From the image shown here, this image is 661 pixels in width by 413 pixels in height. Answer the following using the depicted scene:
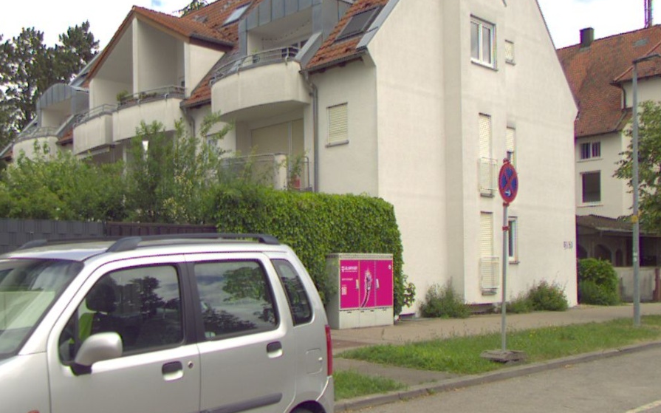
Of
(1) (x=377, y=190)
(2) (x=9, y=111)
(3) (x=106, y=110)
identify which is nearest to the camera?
(1) (x=377, y=190)

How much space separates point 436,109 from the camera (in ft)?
69.4

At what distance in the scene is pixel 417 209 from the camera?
66.3 feet

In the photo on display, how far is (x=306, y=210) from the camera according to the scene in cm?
1550

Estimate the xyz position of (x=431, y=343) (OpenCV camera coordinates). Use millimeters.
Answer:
(1624, 2193, 12634)

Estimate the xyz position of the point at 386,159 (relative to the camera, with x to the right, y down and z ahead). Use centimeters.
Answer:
(132, -110, 1924)

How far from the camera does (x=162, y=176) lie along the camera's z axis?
1568 cm

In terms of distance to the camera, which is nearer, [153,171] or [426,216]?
[153,171]

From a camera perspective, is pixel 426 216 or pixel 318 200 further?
pixel 426 216

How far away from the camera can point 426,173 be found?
20.6 meters

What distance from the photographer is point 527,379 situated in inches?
406

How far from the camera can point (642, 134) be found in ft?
61.9

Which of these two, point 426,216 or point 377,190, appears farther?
point 426,216

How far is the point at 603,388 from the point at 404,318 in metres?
8.77

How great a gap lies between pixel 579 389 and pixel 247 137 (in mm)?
14944

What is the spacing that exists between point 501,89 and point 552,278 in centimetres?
673

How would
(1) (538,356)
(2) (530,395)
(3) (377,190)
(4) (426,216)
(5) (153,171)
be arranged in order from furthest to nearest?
(4) (426,216) > (3) (377,190) > (5) (153,171) > (1) (538,356) > (2) (530,395)

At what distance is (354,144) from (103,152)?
1196 centimetres

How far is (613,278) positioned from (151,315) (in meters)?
27.4

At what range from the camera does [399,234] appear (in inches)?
731

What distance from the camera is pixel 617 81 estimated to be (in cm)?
4447

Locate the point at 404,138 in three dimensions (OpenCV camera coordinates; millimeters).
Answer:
(1802, -1656, 19916)

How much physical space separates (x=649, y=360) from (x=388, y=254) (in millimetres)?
6044
